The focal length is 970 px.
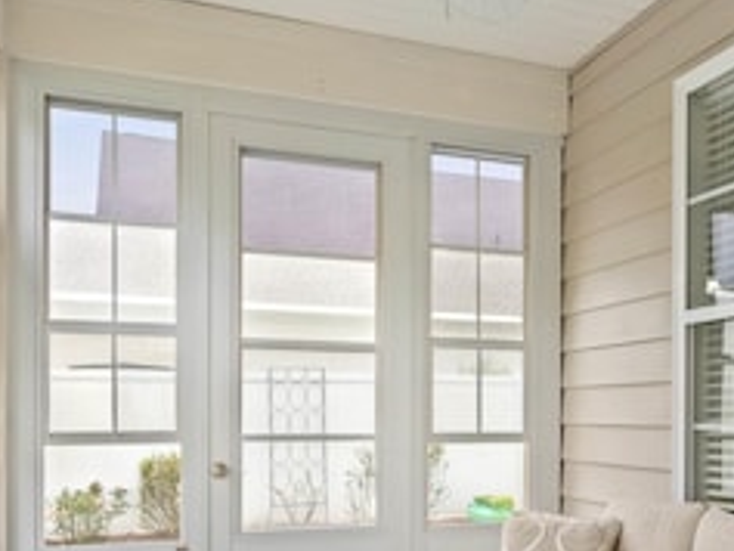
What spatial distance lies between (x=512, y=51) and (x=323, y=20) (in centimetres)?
90

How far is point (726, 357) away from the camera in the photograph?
11.7ft

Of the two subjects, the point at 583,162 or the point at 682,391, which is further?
the point at 583,162

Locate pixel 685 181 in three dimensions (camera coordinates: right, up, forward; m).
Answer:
(1.31, 0.38, 3.87)

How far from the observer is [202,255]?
4386mm

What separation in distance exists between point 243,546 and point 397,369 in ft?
3.46

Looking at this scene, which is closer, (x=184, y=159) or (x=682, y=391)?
(x=682, y=391)

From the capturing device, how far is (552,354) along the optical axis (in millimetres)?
4771

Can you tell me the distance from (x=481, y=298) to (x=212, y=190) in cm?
133

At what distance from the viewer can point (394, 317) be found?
458 centimetres

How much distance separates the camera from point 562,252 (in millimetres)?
4834

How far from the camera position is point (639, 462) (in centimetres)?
403

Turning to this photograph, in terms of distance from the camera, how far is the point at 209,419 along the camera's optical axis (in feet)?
14.1

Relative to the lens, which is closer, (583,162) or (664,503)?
(664,503)

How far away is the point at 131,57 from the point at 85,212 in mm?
670

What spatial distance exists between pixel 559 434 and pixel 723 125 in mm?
1779

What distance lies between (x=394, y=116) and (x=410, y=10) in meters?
0.50

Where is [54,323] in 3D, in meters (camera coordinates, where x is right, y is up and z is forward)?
(-1.25, -0.22, 4.24)

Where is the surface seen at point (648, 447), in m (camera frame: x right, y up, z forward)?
(1.21, -0.74, 3.97)

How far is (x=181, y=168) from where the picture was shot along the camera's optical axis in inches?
175

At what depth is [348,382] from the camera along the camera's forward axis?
4529mm
